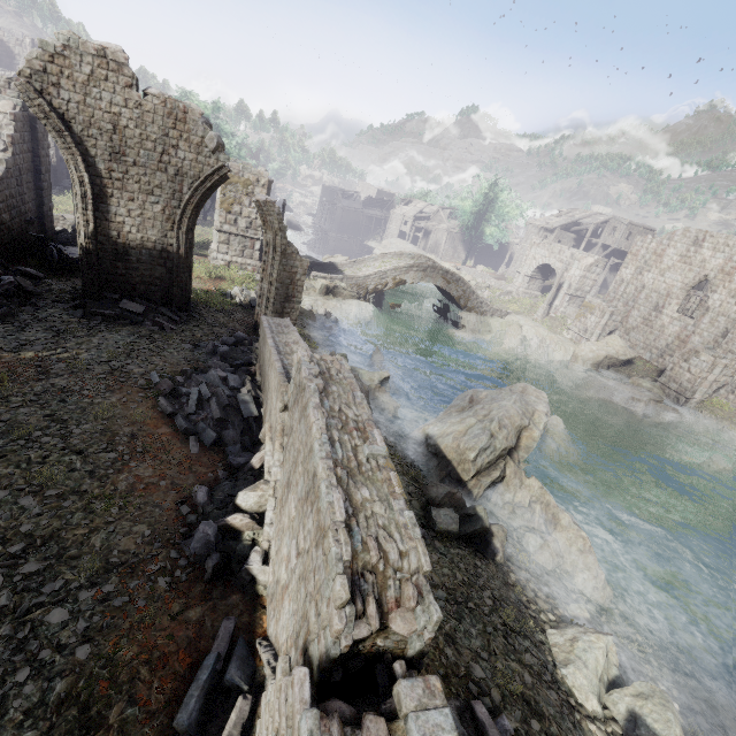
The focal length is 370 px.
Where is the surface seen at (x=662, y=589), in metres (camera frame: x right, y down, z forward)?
(9.24, 6.94, 11.53)

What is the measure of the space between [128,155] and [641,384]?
30.4 meters

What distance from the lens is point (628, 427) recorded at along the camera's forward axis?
21438 millimetres

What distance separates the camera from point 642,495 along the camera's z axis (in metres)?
16.2

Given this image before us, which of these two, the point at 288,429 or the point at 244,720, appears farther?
the point at 288,429

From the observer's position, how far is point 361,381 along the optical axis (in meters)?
15.2

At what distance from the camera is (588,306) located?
31.2 meters

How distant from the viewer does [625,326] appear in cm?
3084

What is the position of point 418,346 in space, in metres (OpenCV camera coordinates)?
(3.66, -1.56, 26.91)

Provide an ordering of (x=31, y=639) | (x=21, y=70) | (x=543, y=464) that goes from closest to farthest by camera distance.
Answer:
(x=31, y=639), (x=21, y=70), (x=543, y=464)

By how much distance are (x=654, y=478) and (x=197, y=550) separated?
20257mm

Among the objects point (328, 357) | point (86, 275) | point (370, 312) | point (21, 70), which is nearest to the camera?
point (328, 357)

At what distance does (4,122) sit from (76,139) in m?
8.96

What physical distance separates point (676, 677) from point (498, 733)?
721 cm

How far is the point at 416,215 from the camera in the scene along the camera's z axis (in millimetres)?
73875

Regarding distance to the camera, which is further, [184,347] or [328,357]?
[184,347]

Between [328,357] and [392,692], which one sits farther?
[328,357]

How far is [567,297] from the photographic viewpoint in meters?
35.6

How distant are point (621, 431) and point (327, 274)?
21.9 m

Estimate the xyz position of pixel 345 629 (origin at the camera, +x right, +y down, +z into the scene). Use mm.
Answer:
(-163, 1905, 2680)

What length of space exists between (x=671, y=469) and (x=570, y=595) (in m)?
13.7

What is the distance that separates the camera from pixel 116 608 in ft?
15.1

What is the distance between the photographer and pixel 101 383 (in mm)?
8891
